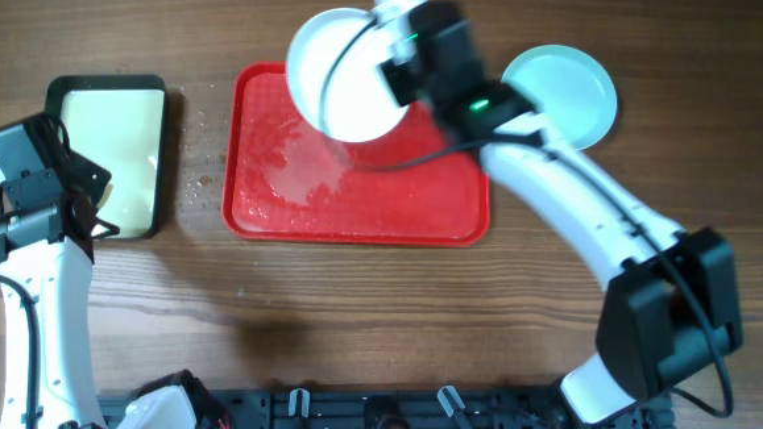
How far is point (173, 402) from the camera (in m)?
0.646
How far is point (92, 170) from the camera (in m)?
0.705
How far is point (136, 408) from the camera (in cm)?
63.5
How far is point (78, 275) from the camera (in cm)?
51.6
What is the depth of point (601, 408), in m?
0.612
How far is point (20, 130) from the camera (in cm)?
55.7
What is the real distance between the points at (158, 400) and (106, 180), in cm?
26.1
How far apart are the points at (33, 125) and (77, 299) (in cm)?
18.9
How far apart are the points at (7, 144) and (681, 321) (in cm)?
59.9
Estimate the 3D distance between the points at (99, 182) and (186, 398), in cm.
27.0
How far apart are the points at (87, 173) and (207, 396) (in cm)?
30.3
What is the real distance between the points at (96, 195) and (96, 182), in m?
0.016
